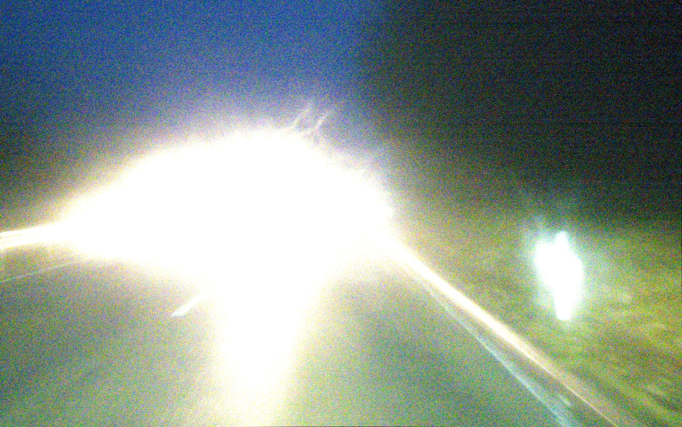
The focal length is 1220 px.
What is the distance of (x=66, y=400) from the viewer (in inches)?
346

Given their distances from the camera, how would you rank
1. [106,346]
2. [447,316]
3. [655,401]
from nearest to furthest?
[655,401] < [106,346] < [447,316]

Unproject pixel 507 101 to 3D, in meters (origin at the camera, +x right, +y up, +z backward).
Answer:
(5.74, 3.63, -41.51)

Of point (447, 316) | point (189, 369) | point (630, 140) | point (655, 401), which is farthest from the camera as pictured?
point (630, 140)

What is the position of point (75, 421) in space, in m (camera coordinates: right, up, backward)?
(-1.74, -1.39, -8.03)

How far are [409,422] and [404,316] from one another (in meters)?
7.07

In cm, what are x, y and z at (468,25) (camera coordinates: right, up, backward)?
(421, 590, -3947)

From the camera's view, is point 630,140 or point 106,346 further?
point 630,140

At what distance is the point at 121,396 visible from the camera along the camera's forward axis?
9122 mm

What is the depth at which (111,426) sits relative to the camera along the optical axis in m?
7.82

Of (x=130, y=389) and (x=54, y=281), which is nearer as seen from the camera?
(x=130, y=389)

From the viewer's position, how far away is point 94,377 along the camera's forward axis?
9.92m

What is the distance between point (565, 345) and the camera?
11.3 metres

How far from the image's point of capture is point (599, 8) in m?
25.3

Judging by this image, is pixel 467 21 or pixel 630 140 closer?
pixel 630 140

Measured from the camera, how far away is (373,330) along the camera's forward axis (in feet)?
44.4

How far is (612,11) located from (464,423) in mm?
18505

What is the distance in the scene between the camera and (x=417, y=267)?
25.4 meters

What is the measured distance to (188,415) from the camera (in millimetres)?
8261

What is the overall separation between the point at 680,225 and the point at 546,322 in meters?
4.27

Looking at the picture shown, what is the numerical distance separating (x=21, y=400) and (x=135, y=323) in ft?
15.6

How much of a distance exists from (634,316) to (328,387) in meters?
4.13

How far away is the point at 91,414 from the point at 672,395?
13.0 feet
